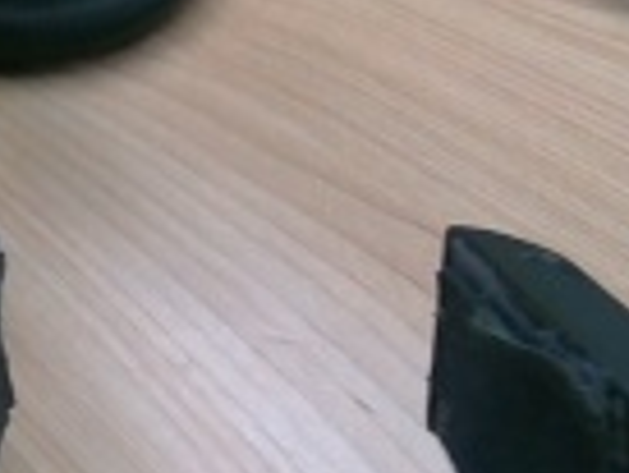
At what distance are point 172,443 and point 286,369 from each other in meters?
0.031

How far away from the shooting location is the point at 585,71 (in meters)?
0.275

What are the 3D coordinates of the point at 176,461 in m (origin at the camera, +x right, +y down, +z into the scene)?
(-0.030, 0.049, 0.213)

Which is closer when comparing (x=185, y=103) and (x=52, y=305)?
(x=52, y=305)

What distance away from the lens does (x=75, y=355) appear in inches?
9.12

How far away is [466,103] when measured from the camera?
272 mm

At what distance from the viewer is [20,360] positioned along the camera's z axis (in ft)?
0.759

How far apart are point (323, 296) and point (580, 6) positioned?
0.116 m

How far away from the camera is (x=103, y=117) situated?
280mm

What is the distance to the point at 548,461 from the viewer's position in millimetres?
83

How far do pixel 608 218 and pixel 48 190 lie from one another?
5.52 inches

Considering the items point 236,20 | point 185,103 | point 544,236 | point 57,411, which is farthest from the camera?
point 236,20

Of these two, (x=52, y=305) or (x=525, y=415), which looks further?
(x=52, y=305)

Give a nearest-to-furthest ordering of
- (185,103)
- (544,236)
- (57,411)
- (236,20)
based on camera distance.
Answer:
(57,411) → (544,236) → (185,103) → (236,20)

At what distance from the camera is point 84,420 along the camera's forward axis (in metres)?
0.221

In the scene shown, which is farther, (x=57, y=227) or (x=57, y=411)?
(x=57, y=227)

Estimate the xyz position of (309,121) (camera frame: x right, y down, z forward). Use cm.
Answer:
(-0.2, -3.1, 27.2)

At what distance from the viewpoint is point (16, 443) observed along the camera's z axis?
8.59 inches

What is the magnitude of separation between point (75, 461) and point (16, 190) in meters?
0.086

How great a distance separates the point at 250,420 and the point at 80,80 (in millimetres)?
125

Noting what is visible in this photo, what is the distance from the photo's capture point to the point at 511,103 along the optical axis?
0.270m

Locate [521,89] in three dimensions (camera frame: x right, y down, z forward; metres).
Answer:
(0.052, -0.038, 0.273)
